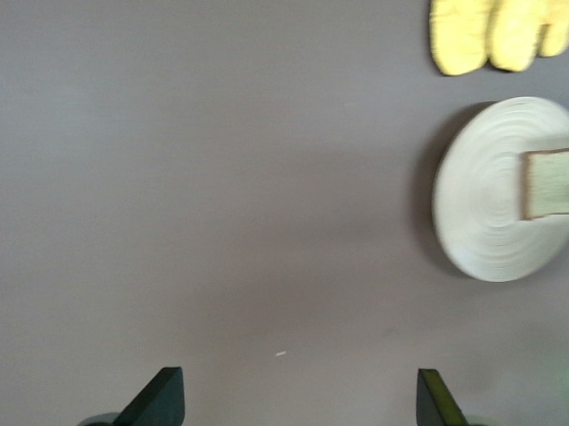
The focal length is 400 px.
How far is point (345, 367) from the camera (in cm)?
67.6
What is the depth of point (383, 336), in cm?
68.4
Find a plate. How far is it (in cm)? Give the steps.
Position in the image: (486, 238)
Endpoints: (501, 281), (514, 98)
Size in the image = sqrt((514 - 501)^2 + (281 - 98)^2) = 183 px
Real size ≈ 29.6 cm
Distance = focal length * real size / size in the image = 400 * 29.6 / 183 = 64.7 cm
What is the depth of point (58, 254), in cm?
49.9
